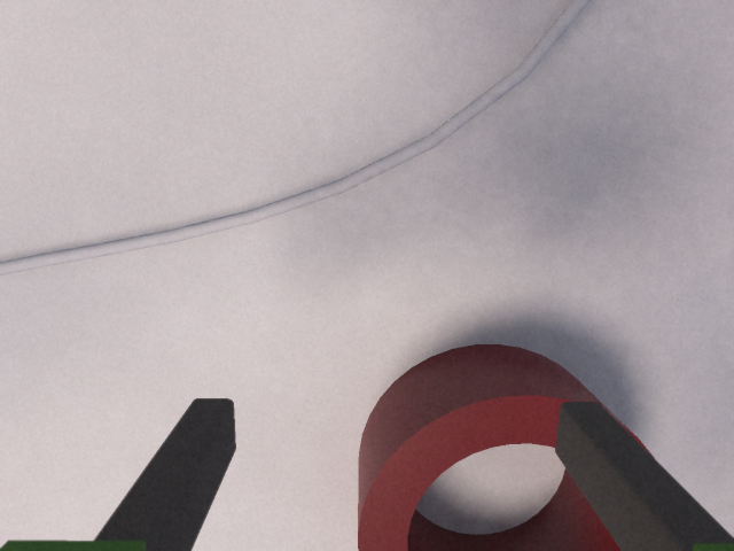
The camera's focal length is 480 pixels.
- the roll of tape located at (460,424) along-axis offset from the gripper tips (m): 0.033
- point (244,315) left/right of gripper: left
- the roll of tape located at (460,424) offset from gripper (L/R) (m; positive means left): -0.024
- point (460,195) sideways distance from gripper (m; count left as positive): -0.031
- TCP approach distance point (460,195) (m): 0.082
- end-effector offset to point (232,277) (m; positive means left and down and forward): [0.062, -0.020, 0.082]
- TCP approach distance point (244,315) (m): 0.082
